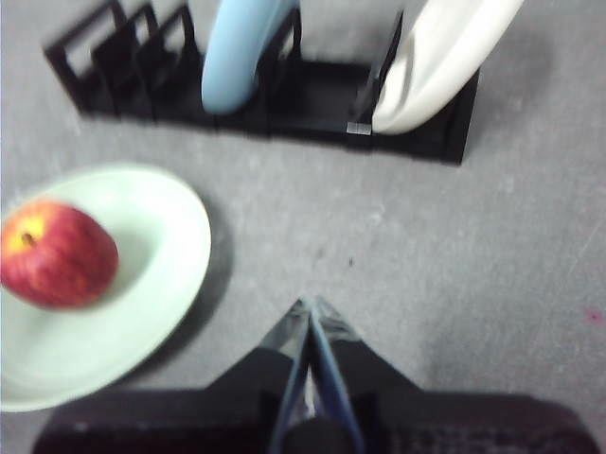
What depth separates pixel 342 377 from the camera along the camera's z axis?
0.274 feet

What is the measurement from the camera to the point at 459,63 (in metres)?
0.264

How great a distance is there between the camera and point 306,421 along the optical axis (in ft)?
0.275

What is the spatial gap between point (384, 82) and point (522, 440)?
412 millimetres

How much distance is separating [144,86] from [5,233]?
0.203 m

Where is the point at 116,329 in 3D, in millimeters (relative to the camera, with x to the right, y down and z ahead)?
(-138, 74, 306)

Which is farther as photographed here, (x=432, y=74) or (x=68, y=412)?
(x=432, y=74)

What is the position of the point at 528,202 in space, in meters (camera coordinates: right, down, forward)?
(0.171, -0.018, 0.336)

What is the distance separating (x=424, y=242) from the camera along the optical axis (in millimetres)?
325

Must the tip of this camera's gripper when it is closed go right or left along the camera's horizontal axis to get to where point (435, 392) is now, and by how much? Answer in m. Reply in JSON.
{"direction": "right", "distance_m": 0.017}

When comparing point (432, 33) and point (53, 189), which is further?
point (432, 33)

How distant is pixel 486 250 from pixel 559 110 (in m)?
0.183

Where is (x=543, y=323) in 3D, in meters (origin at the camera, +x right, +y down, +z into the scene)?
(0.149, 0.063, 0.275)

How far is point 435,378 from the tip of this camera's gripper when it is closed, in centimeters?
16.4

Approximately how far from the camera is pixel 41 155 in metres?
0.447

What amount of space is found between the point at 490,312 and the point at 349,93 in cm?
26.6

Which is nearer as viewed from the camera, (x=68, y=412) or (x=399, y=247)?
(x=68, y=412)

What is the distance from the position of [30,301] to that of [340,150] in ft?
0.888

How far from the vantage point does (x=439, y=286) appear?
0.301 meters

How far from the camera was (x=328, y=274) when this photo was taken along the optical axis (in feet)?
1.042

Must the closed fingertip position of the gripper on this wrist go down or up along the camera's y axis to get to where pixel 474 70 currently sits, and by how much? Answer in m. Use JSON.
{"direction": "up", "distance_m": 0.125}

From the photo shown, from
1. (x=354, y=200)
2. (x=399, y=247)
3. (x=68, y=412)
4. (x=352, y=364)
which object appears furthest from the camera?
(x=354, y=200)

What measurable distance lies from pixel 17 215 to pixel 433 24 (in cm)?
38.2

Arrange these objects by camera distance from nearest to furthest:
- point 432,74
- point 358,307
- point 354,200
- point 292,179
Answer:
point 432,74 < point 358,307 < point 354,200 < point 292,179

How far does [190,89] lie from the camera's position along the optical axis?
18.65 inches

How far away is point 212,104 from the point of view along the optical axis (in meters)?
0.370

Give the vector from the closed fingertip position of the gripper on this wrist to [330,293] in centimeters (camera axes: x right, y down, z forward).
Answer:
(1.5, 2.3, 17.4)
